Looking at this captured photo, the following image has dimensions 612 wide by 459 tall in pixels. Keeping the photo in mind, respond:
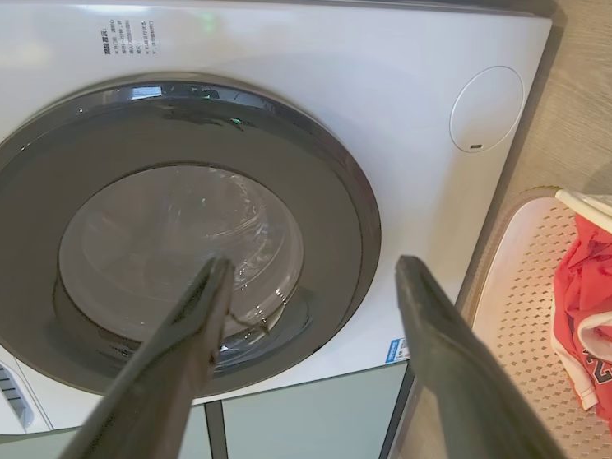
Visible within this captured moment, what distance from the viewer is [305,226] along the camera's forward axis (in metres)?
0.516

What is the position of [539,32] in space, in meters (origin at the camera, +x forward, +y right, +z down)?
(0.473, 0.285, -0.241)

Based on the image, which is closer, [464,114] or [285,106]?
[285,106]

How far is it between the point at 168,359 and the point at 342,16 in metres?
0.414

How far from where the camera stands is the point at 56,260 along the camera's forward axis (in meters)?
0.474

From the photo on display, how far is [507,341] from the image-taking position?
503 millimetres

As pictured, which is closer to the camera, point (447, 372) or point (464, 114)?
point (447, 372)

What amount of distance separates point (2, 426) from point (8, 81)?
21.27 inches

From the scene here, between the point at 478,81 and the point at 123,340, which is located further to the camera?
the point at 123,340

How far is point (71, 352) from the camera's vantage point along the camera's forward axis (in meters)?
0.534

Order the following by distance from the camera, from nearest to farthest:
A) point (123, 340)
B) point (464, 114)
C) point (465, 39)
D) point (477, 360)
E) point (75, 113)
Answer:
point (477, 360) < point (75, 113) < point (465, 39) < point (464, 114) < point (123, 340)

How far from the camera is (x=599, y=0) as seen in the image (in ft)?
1.434

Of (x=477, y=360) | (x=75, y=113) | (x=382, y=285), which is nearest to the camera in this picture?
(x=477, y=360)

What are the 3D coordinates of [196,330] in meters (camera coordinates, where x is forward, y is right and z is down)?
(0.089, -0.024, 0.022)

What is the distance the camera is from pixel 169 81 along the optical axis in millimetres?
365

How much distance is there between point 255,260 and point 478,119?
0.355 m

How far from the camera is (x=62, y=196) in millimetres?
420

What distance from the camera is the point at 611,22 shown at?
42.8 centimetres

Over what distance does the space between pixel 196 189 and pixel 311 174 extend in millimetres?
145

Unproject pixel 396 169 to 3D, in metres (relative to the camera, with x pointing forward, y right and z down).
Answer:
(0.524, 0.118, -0.078)

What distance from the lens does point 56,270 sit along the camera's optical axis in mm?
481

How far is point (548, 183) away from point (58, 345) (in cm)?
67.5

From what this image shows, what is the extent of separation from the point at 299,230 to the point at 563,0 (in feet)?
1.465
